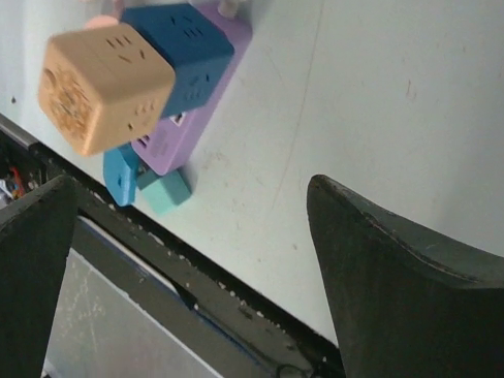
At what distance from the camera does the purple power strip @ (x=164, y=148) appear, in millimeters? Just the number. 396
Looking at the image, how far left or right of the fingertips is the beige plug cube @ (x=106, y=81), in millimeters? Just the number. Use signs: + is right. -44
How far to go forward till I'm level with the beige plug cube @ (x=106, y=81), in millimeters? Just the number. 89
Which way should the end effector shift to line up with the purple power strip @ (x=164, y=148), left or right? left
